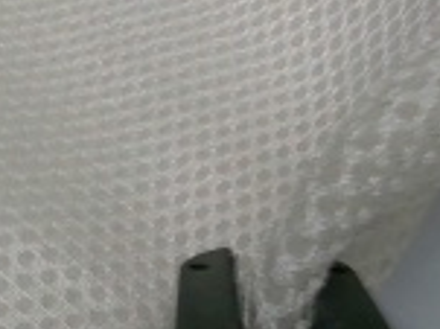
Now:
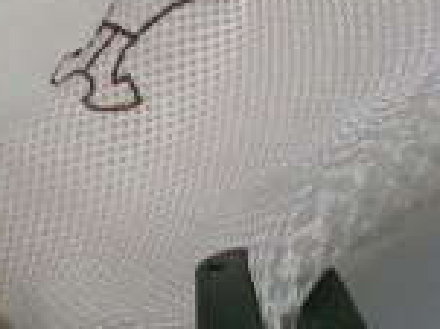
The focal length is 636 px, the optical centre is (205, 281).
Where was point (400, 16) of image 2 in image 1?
out of view
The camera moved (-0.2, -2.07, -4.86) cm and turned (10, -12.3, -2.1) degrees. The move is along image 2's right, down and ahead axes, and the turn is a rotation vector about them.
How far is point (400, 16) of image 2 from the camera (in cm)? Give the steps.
Match in image 1: out of view, so can't triangulate
Depth ≈ 19.2 cm
